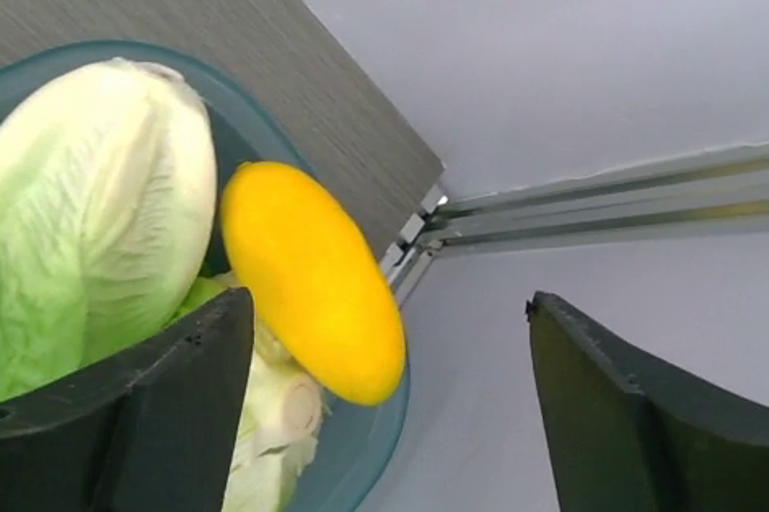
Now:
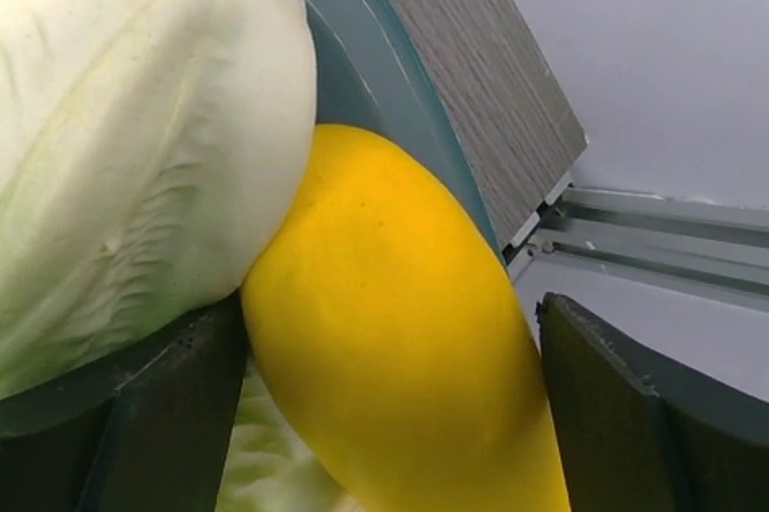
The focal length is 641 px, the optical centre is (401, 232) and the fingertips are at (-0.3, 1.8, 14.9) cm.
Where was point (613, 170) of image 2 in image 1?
[473, 181]
